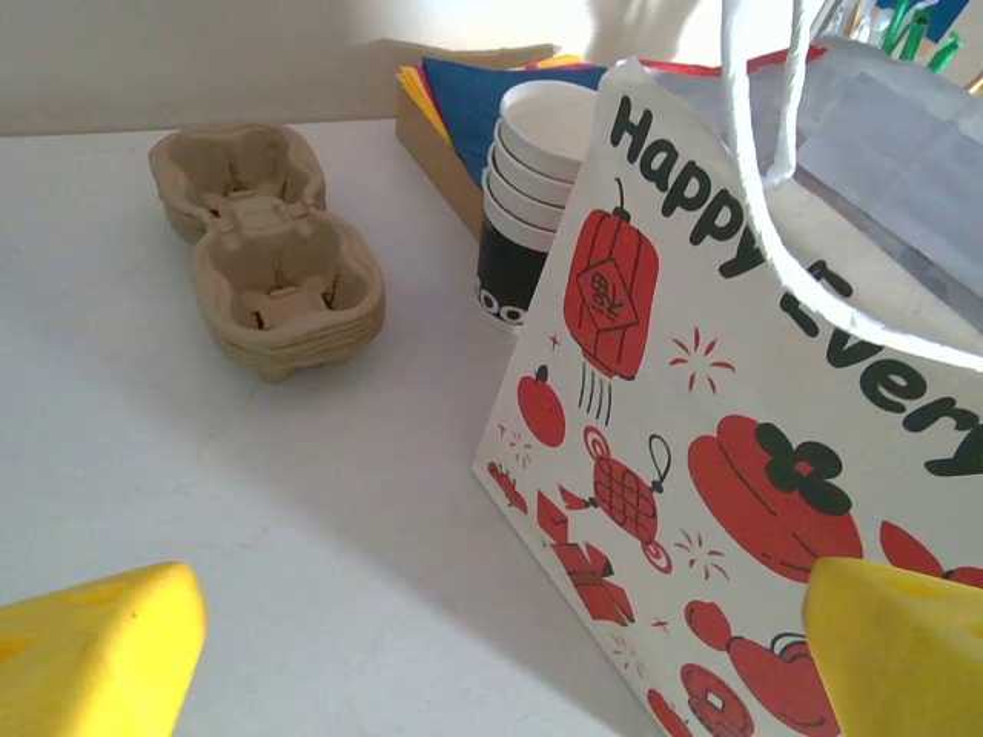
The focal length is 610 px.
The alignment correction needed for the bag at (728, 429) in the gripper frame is 0.071 metres to the right and 0.026 metres down.
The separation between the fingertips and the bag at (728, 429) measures 0.118 metres.
